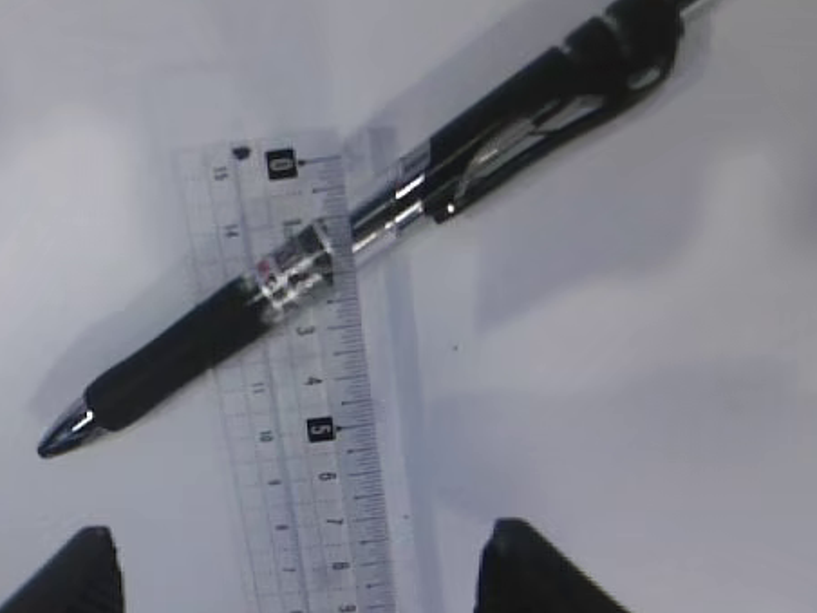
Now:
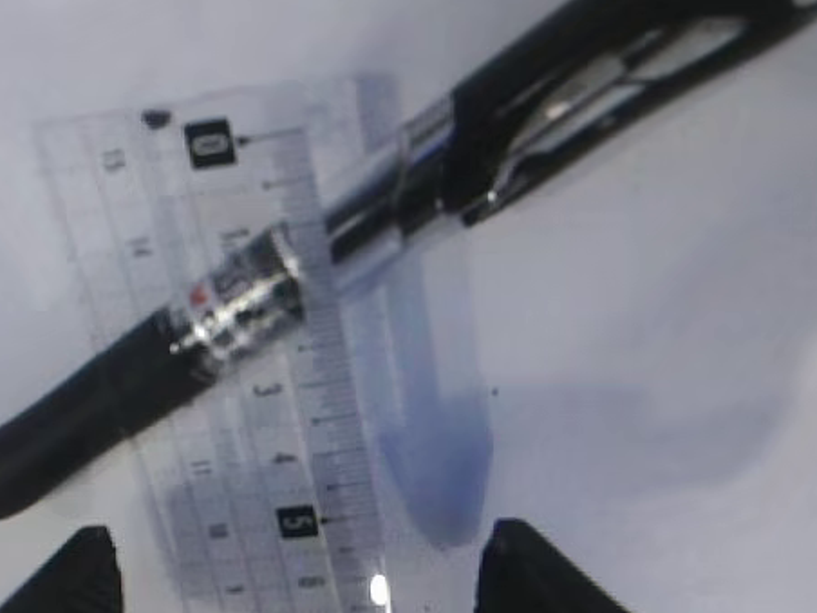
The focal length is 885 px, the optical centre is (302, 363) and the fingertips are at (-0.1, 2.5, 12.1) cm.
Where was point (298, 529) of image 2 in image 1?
[320, 435]
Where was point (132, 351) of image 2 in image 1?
[219, 305]
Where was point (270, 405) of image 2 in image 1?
[307, 342]
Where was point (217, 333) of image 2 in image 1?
[276, 290]
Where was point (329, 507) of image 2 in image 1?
[343, 418]
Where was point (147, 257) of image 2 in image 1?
[235, 237]
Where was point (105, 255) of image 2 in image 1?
[209, 236]
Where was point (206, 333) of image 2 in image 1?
[269, 290]
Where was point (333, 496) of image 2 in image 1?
[346, 409]
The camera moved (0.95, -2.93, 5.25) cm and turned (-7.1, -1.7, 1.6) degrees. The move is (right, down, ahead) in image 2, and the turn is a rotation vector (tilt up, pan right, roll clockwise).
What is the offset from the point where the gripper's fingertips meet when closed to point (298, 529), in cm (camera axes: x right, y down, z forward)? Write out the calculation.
Same point in image 1: (320, 435)
Lens distortion: small
Without the rotation = (320, 435) rotated by (7.1, 1.7, -1.6) degrees = (347, 324)
Parallax in y = 324 − 529 = -205 px
Pixels from centre = 324 − 363 = -39 px
Depth = (focal length × move down − pixels from centre × move ahead) / parallax = (885 × (-2.93) − (-39) × 5.25) / (-205) = (-2593.05 − (-204.75)) / (-205) = -2388.3 / (-205) = 11.7 cm
Right of the camera = (x − centre x) × depth / focal length = (298 − 302) × 11.7 / 885 = -0.1 cm
Down from the camera = (y − centre y) × depth / focal length = (529 − 363) × 11.7 / 885 = 2.2 cm
Offset = (right, down, depth) − fingertips = (-0.1, 2.2, 11.7) − (-0.1, 2.5, 12.1) = (0.0, -0.3, -0.4) cm
Would the fingertips close on that exact spot? yes
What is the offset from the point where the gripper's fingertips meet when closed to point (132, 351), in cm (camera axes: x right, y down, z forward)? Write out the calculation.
Same point in image 1: (219, 305)
Lens distortion: small
Without the rotation = (219, 305) rotated by (7.1, 1.7, -1.6) degrees = (241, 196)
Parallax in y = 196 − 351 = -155 px
Pixels from centre = 196 − 363 = -167 px
Depth = (focal length × move down − pixels from centre × move ahead) / parallax = (885 × (-2.93) − (-167) × 5.25) / (-155) = (-2593.05 − (-876.75)) / (-155) = -1716.3 / (-155) = 11.1 cm
Right of the camera = (x − centre x) × depth / focal length = (132 − 302) × 11.1 / 885 = -2.1 cm
Down from the camera = (y − centre y) × depth / focal length = (351 − 363) × 11.1 / 885 = -0.2 cm
Offset = (right, down, depth) − fingertips = (-2.1, -0.2, 11.1) − (-0.1, 2.5, 12.1) = (-2.0, -2.7, -1.0) cm
Would the fingertips close on that exact spot? no
